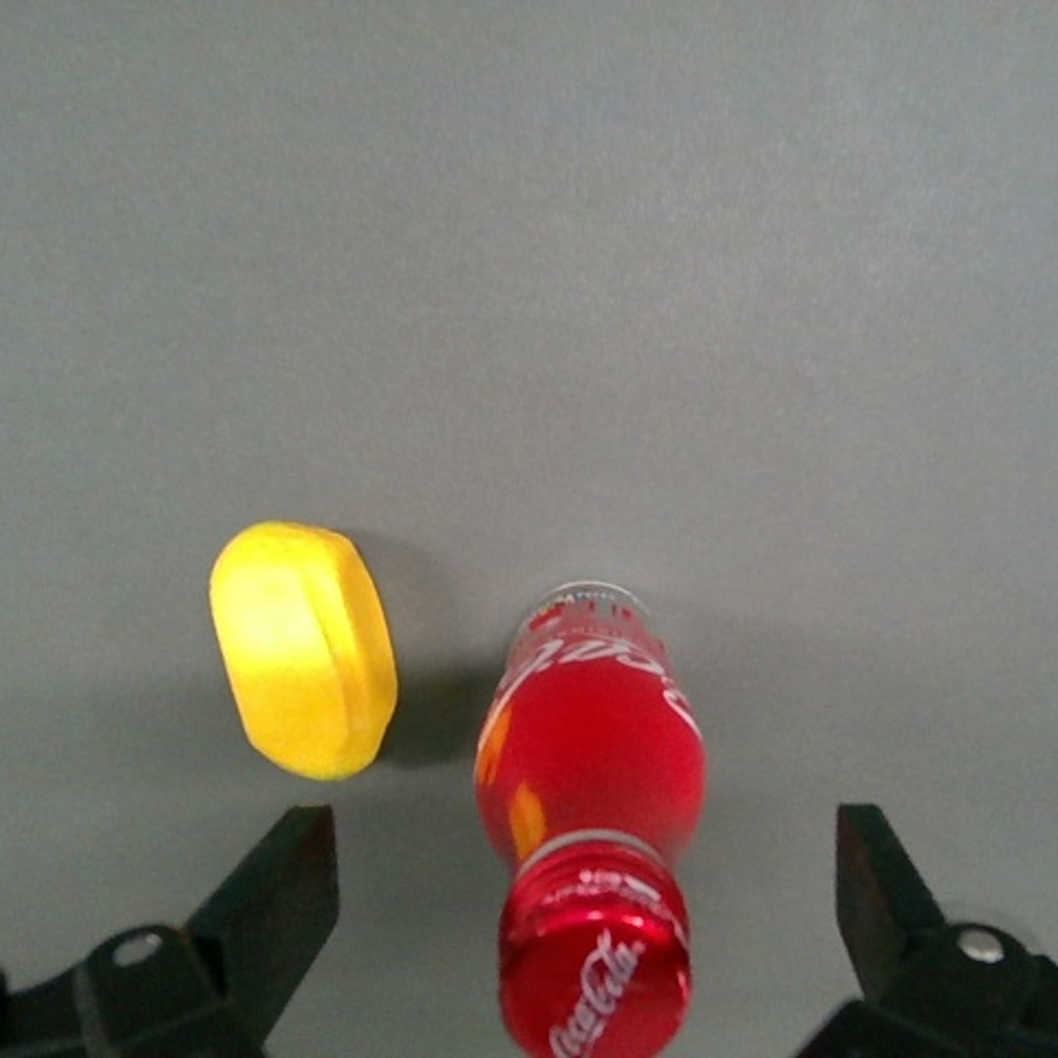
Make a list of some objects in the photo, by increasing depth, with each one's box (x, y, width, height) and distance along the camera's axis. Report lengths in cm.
- red coca-cola bottle: [474, 582, 231, 476]; 14.7 cm
- yellow plastic container: [209, 522, 190, 258]; 23.1 cm

